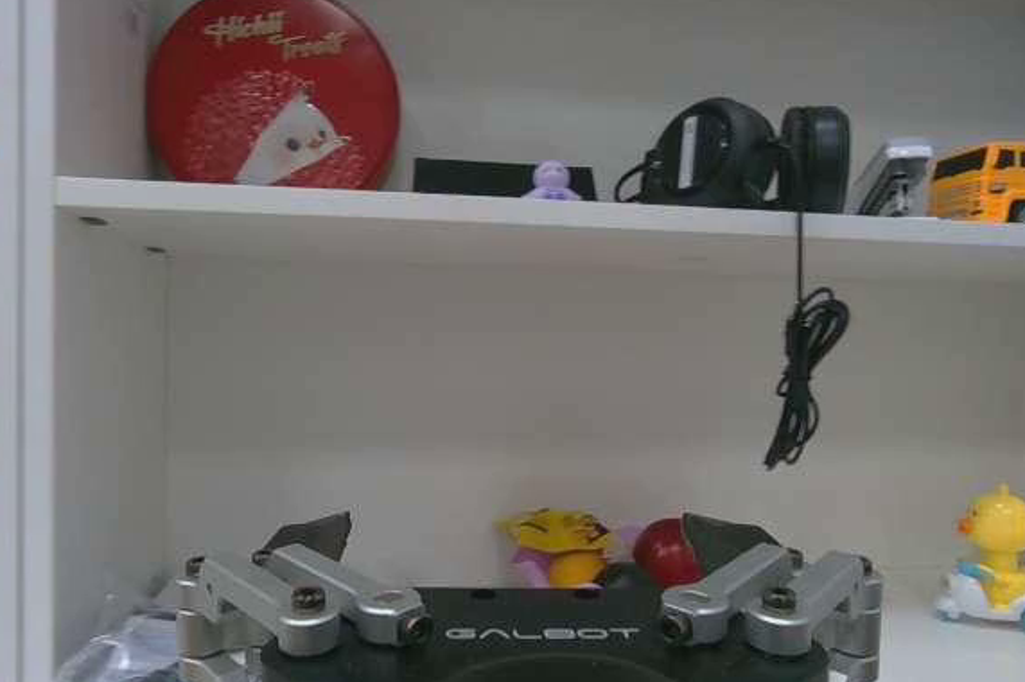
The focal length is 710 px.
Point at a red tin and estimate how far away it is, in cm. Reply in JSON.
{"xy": [271, 87], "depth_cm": 61.3}
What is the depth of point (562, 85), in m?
0.726
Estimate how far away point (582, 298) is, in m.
0.736
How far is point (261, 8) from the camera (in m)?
0.612
